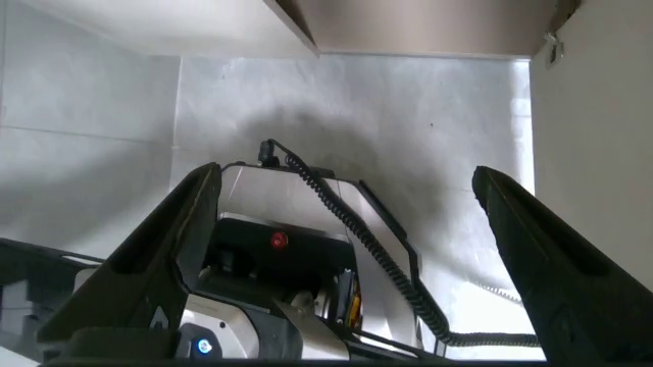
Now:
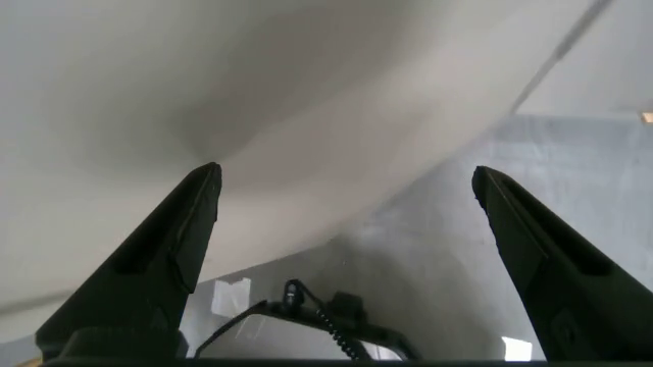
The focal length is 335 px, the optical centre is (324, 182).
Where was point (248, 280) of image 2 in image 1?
hidden
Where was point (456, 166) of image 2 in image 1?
[476, 122]
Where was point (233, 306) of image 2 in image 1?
hidden
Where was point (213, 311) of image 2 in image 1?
hidden
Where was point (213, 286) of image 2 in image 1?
hidden
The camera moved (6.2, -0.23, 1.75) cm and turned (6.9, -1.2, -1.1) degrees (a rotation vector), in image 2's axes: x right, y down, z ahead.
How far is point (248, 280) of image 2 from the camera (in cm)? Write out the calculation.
Match in image 1: hidden, so can't triangulate
Estimated depth ≈ 78.9 cm
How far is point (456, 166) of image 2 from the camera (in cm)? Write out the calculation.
Match in image 1: (476, 122)
Lens distortion: small
With the camera's turn undone = (476, 122) rotated by (-6.9, 1.2, 1.1) degrees = (483, 166)
Parallax in x = 483 - 456 = 27 px
Pixels from centre = 483 - 324 = 159 px
Depth = (focal length · move right - pixels from centre · move ahead) / parallax = (335 · 6.2 - 159 · 1.75) / 27 = (2077 - 278.25) / 27 = 1798.75 / 27 = 66.6 cm
